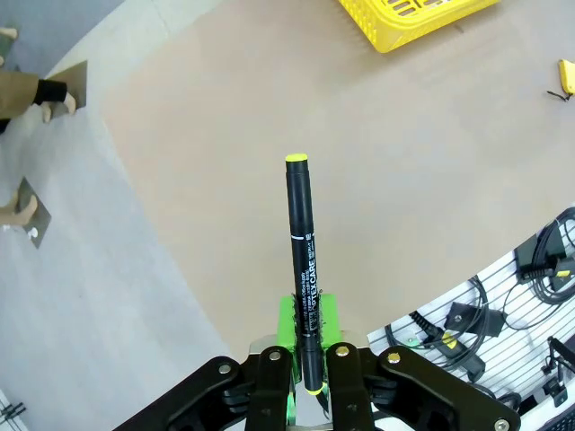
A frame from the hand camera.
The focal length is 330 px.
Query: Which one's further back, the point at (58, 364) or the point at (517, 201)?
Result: point at (58, 364)
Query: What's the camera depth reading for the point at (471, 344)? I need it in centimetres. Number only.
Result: 59.2
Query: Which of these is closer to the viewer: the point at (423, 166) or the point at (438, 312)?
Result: point at (423, 166)
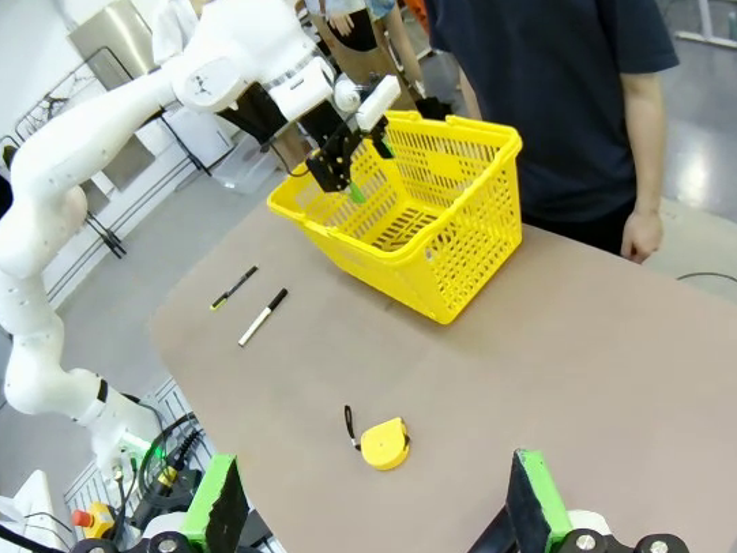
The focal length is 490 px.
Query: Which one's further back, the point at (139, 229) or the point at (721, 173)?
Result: point at (139, 229)
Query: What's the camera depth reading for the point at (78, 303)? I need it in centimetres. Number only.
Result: 387.8
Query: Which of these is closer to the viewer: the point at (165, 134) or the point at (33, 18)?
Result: point at (33, 18)
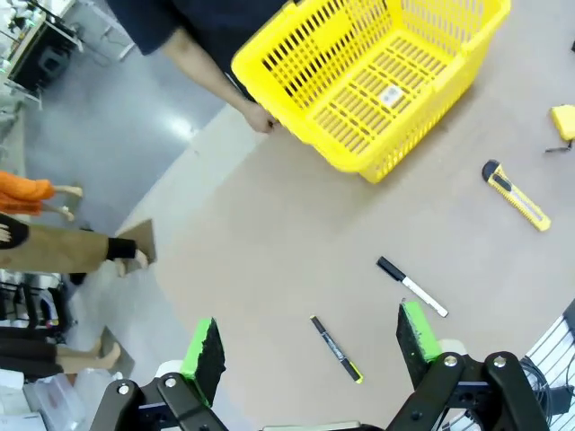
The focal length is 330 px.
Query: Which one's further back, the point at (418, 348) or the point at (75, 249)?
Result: point at (75, 249)
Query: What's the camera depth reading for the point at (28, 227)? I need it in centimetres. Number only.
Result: 120.4
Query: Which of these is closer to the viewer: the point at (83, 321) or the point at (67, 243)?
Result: point at (67, 243)
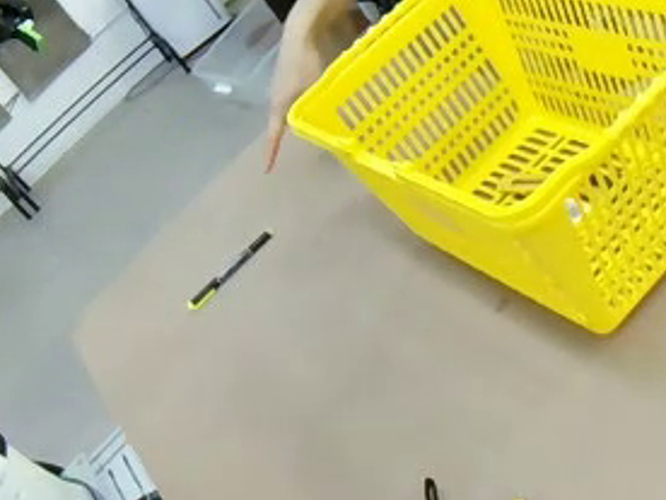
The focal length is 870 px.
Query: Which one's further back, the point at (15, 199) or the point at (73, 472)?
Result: point at (15, 199)
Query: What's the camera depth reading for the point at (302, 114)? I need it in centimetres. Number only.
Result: 80.4
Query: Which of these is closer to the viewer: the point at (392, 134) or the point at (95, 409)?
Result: point at (392, 134)
